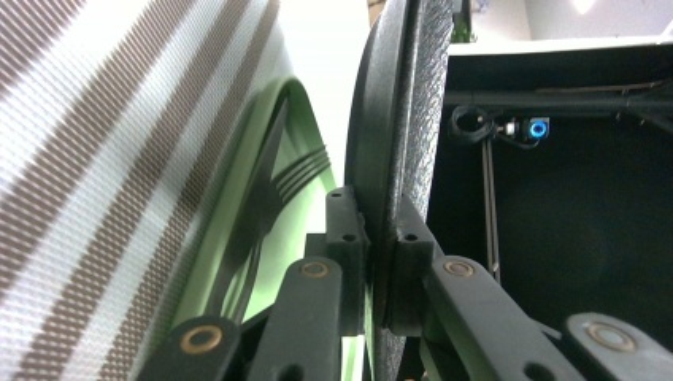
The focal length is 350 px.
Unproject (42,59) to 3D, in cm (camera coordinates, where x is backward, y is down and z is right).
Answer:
(-7.6, -2.9, -6.5)

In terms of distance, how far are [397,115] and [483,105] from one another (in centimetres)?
174.6

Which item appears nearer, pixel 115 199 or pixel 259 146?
pixel 115 199

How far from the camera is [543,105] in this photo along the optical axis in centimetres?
156.2

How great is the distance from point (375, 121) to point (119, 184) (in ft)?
0.246

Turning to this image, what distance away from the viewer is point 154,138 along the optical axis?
0.365ft

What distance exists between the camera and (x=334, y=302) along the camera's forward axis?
0.060 meters

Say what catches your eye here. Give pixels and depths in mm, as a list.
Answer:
- plate (397, 119): 78 mm
- fork (272, 208): 192 mm

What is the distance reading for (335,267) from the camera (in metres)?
0.071

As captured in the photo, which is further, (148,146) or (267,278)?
(267,278)

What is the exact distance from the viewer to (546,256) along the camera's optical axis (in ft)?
4.503

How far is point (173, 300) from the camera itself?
122 mm

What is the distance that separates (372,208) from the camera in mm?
89

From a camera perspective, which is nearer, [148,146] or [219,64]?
[148,146]

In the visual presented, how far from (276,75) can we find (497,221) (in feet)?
4.883

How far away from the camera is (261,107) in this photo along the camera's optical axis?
16.7cm

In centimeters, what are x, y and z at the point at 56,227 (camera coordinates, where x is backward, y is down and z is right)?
(-8.2, 0.9, -6.7)
